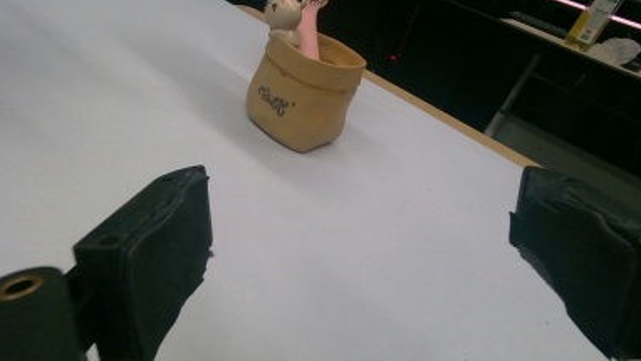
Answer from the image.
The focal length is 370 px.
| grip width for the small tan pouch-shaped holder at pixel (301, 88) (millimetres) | 76 |
